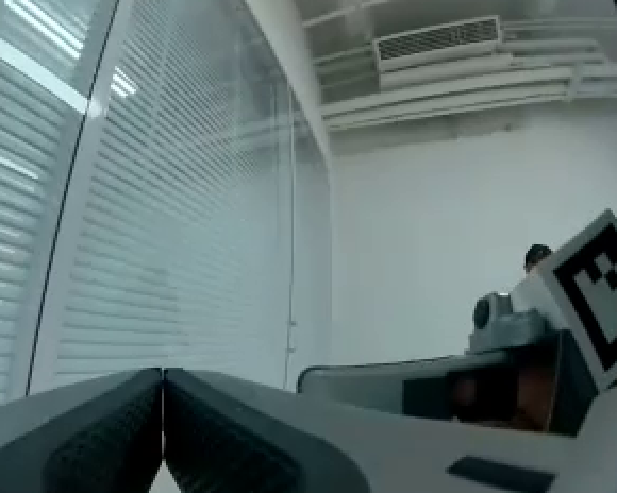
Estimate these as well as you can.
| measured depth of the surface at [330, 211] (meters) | 2.32 |
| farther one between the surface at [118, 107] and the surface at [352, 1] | surface at [352, 1] |
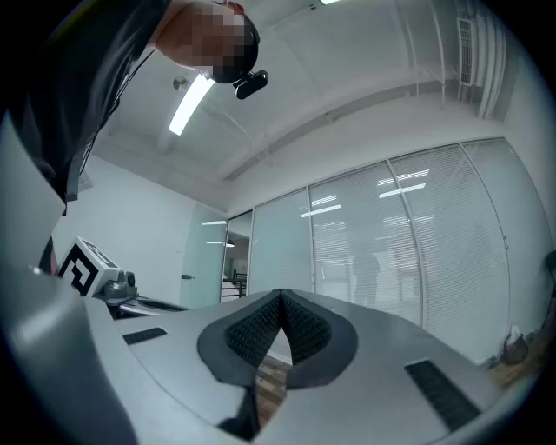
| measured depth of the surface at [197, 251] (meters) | 2.00 |
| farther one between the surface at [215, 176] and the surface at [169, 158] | surface at [215, 176] |
